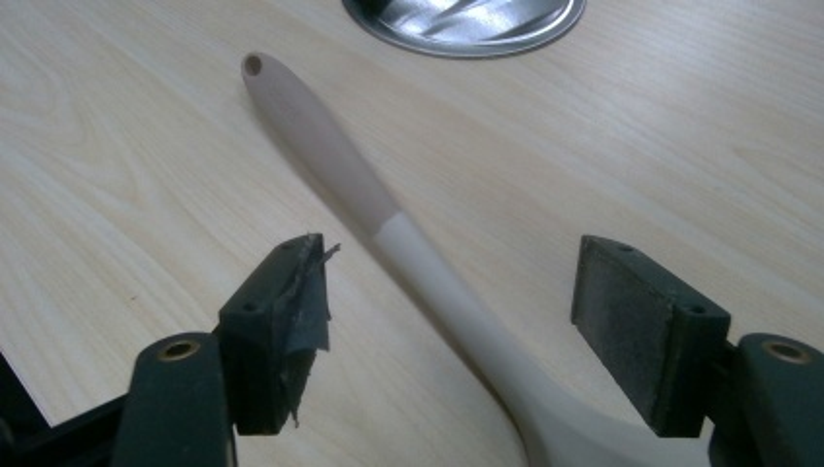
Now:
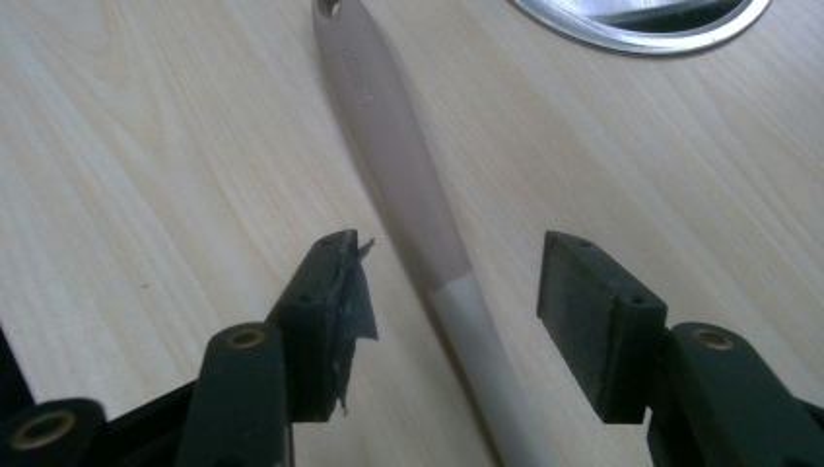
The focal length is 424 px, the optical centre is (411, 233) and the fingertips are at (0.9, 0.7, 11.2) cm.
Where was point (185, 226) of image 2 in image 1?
[163, 246]
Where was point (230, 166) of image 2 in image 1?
[196, 197]
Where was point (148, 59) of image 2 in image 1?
[118, 139]
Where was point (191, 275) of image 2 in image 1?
[173, 281]
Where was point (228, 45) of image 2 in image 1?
[181, 117]
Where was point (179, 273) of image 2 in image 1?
[162, 281]
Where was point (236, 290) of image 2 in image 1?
[212, 283]
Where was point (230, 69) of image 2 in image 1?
[185, 131]
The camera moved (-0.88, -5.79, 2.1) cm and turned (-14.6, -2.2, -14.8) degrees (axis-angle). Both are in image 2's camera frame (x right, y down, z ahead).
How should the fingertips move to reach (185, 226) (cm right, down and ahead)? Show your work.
Match in image 1: (163, 246)
Lens distortion: small
With the camera's turn undone = (163, 246) rotated by (14.6, 2.2, 14.8) degrees = (193, 74)
Disparity in y = 74 - 226 = -152 px
Pixels from centre = 74 - 233 = -159 px
Depth = (focal length * move down - pixels from centre * move ahead) / disparity = (424 * (-5.79) - (-159) * 2.1) / (-152) = (-2454.96 - (-333.9)) / (-152) = -2121.06 / (-152) = 14.0 cm
Right of the camera = (x - centre x) * depth / focal length = (185 - 411) * 14.0 / 424 = -7.5 cm
Down from the camera = (y - centre y) * depth / focal length = (226 - 233) * 14.0 / 424 = -0.2 cm
From the fingertips = (right, down, depth) - fingertips = (-7.5, -0.2, 14.0) - (0.9, 0.7, 11.2) = (-8.4, -0.9, 2.8) cm
Would the fingertips close on that exact spot? no
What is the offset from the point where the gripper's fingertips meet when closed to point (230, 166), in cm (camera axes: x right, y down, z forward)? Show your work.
Match in image 1: (196, 197)
Lens distortion: small
With the camera's turn undone = (196, 197) rotated by (14.6, 2.2, 14.8) degrees = (233, 30)
Disparity in y = 30 - 166 = -136 px
Pixels from centre = 30 - 233 = -203 px
Depth = (focal length * move down - pixels from centre * move ahead) / disparity = (424 * (-5.79) - (-203) * 2.1) / (-136) = (-2454.96 - (-426.3)) / (-136) = -2028.66 / (-136) = 14.9 cm
Right of the camera = (x - centre x) * depth / focal length = (230 - 411) * 14.9 / 424 = -6.4 cm
Down from the camera = (y - centre y) * depth / focal length = (166 - 233) * 14.9 / 424 = -2.4 cm
From the fingertips = (right, down, depth) - fingertips = (-6.4, -2.4, 14.9) - (0.9, 0.7, 11.2) = (-7.3, -3.1, 3.7) cm
Would the fingertips close on that exact spot? no
